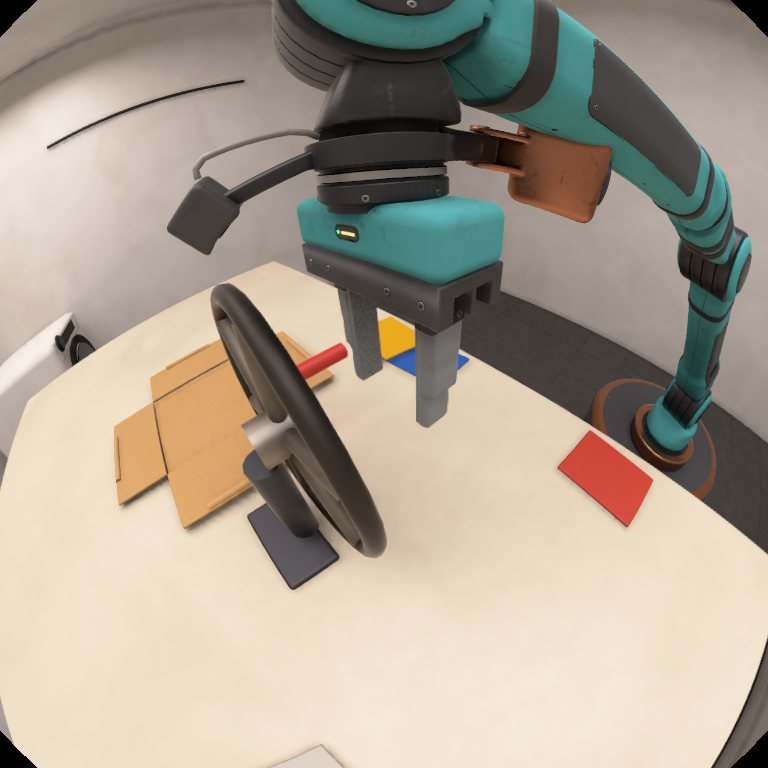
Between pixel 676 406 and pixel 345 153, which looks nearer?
pixel 345 153

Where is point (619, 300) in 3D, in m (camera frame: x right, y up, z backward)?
(1.668, 0.591, -1.714)

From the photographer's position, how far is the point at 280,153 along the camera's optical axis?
5.830ft

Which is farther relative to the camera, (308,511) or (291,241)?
(291,241)

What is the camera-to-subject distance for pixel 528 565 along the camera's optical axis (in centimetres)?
27.9

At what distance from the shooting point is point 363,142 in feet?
0.297

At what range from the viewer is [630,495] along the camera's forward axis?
308 millimetres

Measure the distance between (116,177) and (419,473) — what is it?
7.696 ft

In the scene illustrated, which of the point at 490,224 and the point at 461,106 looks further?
the point at 461,106

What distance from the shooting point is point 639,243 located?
139.4cm

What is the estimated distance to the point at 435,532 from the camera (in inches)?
12.83

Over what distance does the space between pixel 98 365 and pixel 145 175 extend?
152.0 cm

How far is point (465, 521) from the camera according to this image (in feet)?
1.089

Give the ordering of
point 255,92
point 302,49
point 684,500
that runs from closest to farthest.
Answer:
point 302,49 → point 684,500 → point 255,92

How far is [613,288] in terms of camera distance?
1.712m

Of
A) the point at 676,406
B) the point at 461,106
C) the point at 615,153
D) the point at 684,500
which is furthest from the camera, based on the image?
the point at 461,106

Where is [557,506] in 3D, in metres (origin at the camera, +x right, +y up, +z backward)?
(0.216, -0.153, -0.327)

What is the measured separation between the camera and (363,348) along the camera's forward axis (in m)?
0.218

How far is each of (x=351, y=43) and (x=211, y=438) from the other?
51.4 cm

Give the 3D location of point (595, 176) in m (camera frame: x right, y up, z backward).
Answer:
(0.132, 0.130, -0.133)

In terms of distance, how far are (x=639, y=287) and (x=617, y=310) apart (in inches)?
10.16

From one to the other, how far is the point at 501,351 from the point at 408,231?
1.936 meters

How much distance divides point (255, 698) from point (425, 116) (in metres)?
0.457
